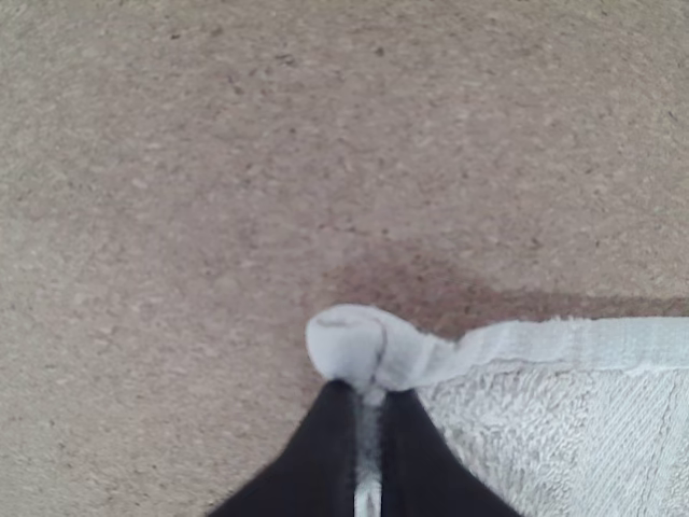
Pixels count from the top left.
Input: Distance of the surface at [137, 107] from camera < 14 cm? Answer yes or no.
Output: Yes.
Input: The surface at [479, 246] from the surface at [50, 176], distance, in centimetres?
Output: 7.6
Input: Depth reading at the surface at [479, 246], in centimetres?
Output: 9.7
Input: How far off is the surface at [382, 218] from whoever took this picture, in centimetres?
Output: 9.5
